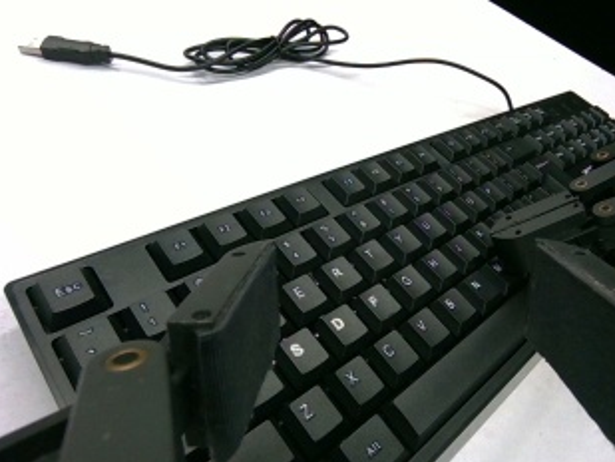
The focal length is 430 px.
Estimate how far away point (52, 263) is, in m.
0.17
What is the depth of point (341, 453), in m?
0.13
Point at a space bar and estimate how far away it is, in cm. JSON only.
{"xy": [430, 401], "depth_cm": 15.2}
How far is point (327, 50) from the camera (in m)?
0.35
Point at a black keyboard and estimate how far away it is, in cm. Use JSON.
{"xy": [403, 347], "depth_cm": 16.2}
